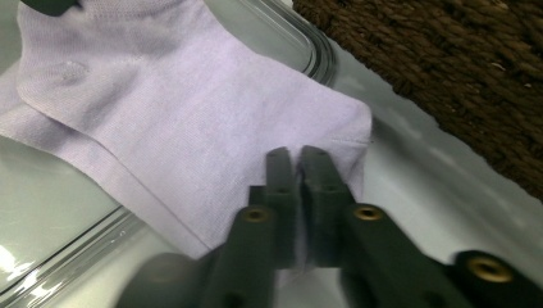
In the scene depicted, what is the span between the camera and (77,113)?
0.109m

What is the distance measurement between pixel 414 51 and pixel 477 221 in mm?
75

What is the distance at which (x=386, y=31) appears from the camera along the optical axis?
0.123 m

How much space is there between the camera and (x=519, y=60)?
91 millimetres

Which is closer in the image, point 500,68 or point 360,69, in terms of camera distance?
point 500,68

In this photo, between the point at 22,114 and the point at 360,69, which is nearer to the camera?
the point at 22,114

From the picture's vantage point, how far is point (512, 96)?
0.099 metres

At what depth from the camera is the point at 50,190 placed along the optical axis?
0.395 ft

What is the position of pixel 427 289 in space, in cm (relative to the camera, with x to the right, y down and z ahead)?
(2.6, 2.2, 4.6)

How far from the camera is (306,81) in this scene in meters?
0.115

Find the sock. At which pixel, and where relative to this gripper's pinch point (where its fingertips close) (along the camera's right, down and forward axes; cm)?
(179, 116), offset (-4.5, -2.1, -0.1)

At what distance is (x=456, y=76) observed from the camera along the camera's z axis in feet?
0.361

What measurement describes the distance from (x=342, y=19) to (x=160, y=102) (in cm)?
9.6

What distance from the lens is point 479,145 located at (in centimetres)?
11.8

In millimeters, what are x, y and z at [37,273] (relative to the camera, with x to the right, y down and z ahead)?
(-89, 46, 106)

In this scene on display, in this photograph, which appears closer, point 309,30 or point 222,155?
point 222,155

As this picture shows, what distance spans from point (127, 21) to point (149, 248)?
96 mm

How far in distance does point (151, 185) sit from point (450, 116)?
0.411 feet
